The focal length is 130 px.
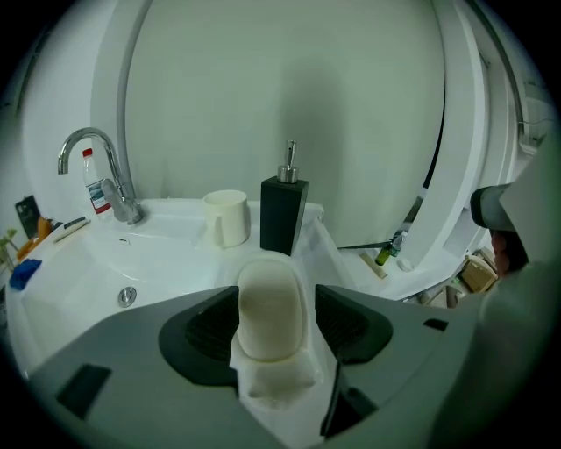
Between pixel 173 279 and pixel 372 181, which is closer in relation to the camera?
pixel 173 279

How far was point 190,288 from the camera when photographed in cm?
18.7

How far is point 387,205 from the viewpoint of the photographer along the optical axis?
0.622 metres

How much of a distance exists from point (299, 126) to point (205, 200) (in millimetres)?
411

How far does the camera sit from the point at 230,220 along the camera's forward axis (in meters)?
0.235

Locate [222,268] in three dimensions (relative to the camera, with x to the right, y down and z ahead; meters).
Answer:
(-0.107, 0.084, 0.227)

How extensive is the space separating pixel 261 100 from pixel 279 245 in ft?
1.582

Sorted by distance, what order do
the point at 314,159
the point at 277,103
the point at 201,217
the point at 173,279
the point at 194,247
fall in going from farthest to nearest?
the point at 314,159 > the point at 277,103 > the point at 201,217 > the point at 194,247 > the point at 173,279

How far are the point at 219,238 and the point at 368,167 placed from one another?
2.112 ft

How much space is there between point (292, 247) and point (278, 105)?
47.2 centimetres

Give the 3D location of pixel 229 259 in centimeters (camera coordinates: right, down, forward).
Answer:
(-9.9, 6.9, 24.3)

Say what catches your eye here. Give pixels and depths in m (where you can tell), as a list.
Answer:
- faucet (129, 210)
- black pump dispenser (283, 216): 0.211 m
- cream cup (227, 217): 0.230 m

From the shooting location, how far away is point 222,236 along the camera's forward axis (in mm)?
242

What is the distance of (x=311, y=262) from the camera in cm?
24.7

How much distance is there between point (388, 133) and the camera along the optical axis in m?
0.425

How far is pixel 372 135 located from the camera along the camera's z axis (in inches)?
17.02

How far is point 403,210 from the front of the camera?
0.652m

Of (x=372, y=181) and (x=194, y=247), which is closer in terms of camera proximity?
(x=194, y=247)
